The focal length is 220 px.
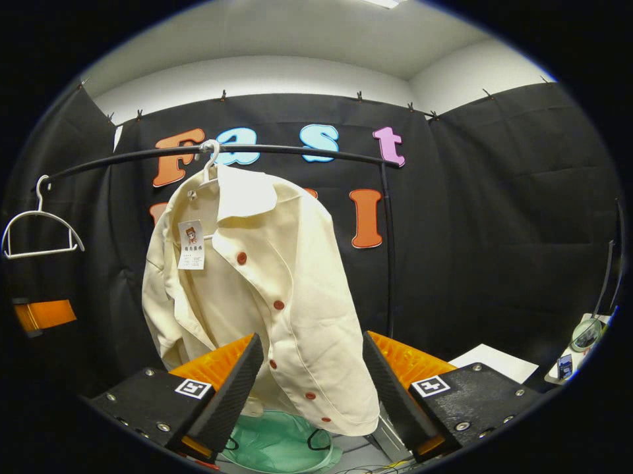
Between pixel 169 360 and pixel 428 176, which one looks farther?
pixel 428 176

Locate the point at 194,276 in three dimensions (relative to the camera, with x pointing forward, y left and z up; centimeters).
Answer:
(34.7, 23.5, -8.6)

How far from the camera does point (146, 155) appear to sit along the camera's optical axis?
0.267 metres

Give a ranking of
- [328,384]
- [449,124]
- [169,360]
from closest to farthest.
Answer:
[328,384]
[169,360]
[449,124]

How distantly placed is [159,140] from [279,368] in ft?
4.097

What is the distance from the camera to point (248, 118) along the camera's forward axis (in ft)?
2.917

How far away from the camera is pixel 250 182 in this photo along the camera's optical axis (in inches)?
10.46

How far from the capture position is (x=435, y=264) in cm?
101.5

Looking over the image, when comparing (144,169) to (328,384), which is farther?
(144,169)

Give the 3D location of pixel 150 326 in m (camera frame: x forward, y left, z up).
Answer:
(0.325, 0.382, -0.233)

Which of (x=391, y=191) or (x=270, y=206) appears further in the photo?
(x=391, y=191)

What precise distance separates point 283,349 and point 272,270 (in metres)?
0.123

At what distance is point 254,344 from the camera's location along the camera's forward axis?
123 millimetres

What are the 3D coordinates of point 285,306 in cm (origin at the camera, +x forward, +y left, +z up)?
(28.1, 4.4, -11.2)

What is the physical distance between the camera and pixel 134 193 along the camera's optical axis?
77.4 centimetres

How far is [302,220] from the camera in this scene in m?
0.254

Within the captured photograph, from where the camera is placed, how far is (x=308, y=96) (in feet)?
3.070

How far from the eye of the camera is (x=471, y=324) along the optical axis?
0.982 m

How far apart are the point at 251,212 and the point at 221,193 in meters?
0.059

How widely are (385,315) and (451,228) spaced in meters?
0.678

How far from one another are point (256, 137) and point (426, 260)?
1134mm

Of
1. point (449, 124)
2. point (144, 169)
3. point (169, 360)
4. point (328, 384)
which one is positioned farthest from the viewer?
point (449, 124)

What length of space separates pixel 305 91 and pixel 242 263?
4.163 feet
